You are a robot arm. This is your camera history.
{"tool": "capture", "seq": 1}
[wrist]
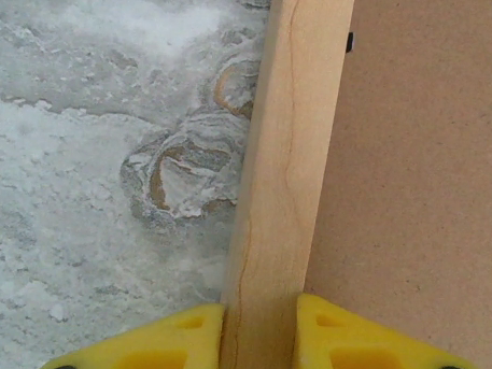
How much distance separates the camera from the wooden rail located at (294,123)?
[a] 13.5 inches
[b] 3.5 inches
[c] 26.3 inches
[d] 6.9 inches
b
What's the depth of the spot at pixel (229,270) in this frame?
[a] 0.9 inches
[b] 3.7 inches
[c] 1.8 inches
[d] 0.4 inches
b
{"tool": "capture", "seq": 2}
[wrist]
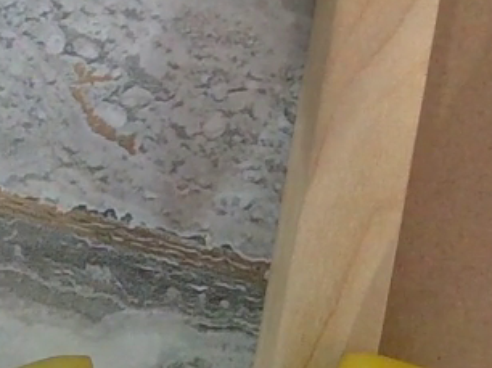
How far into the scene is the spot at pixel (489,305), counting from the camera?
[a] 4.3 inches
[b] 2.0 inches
a
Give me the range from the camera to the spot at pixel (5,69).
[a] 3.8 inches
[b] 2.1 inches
a
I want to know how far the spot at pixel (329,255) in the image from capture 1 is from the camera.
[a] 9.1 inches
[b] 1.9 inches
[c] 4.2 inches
c
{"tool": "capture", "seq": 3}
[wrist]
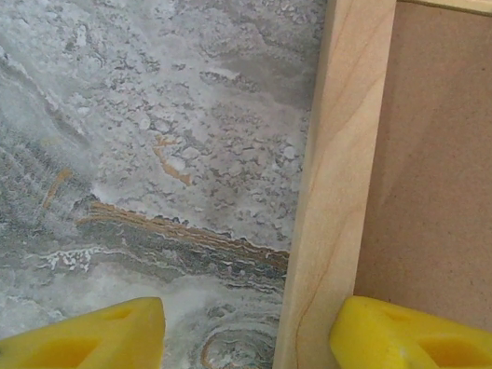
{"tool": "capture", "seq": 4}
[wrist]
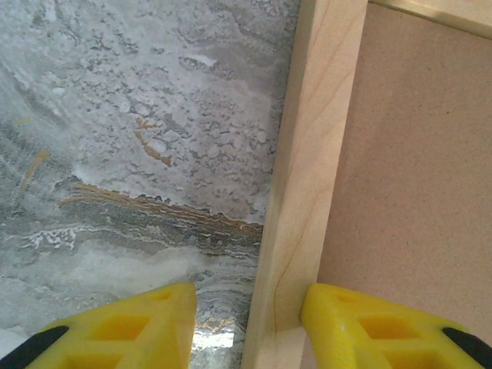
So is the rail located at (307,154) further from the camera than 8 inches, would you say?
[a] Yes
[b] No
b
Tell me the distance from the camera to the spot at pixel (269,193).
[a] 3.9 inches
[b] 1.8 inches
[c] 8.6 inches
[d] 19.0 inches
a
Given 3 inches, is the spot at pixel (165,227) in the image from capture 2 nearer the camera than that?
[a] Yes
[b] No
b
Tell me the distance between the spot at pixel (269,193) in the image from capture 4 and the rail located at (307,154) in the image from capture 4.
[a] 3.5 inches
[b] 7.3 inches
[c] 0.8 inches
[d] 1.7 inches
c
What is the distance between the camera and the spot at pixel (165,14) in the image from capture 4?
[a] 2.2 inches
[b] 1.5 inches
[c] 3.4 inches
c
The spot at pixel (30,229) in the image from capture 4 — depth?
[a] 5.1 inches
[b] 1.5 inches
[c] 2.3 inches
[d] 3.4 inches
d
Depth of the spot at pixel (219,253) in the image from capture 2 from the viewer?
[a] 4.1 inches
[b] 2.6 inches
a
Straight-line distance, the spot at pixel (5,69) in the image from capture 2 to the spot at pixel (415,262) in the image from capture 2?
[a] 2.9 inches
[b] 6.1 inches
a
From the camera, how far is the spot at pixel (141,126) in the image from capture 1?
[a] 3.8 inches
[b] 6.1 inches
a
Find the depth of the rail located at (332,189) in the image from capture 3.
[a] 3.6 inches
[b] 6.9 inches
a
